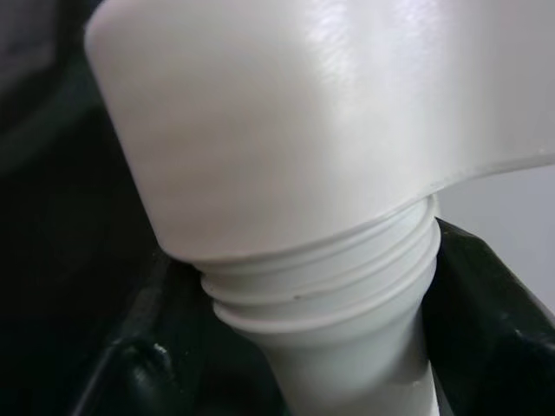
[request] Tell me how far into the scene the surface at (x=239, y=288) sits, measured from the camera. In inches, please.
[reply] 2.4 inches
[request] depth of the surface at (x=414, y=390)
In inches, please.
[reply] 2.8 inches
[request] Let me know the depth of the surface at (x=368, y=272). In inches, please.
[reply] 2.2 inches
